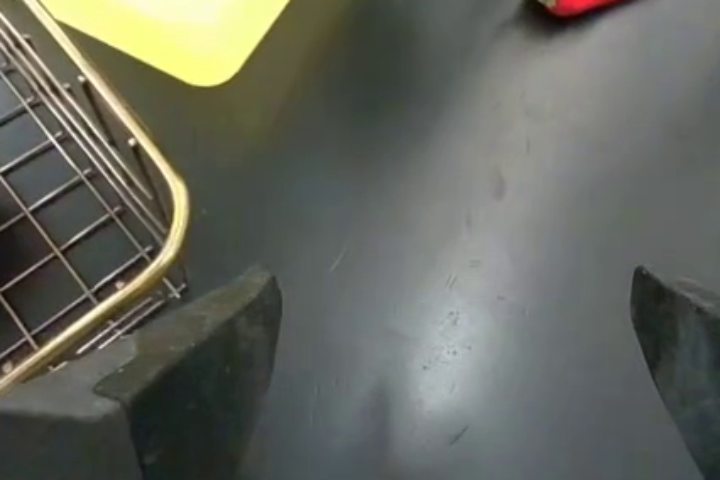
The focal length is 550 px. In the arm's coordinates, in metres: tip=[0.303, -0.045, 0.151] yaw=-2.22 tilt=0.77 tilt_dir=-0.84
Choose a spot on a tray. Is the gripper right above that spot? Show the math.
Tray: at (70, 278)
Where the gripper would land: (372, 366)
Error right in the picture ≈ -0.139 m
Error up in the picture ≈ 0.036 m
Picture right, in the arm's axes = (cos(yaw), sin(yaw)) = (cos(-2.22), sin(-2.22)) = (-0.605, -0.797)
Picture up, in the arm's axes = (-sin(yaw), cos(yaw)) = (0.797, -0.605)
Move = error right × picture right + error up × picture up = -0.139 × (-0.605, -0.797) + 0.036 × (0.797, -0.605) = (0.113, 0.089) m
New position = tip + move = (0.303, -0.045) + (0.113, 0.089) = (0.416, 0.044) m
Distance to move = √(0.113² + 0.089²) = 0.144 m
Lined up (within 0.02 m)? 0.144 ≥ 0.02, so no
